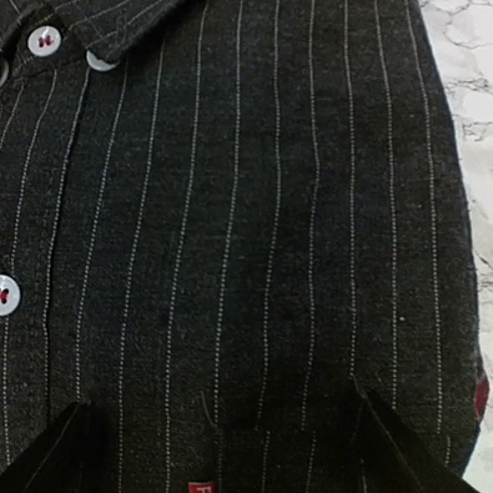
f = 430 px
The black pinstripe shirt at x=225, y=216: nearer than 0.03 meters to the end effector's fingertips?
No
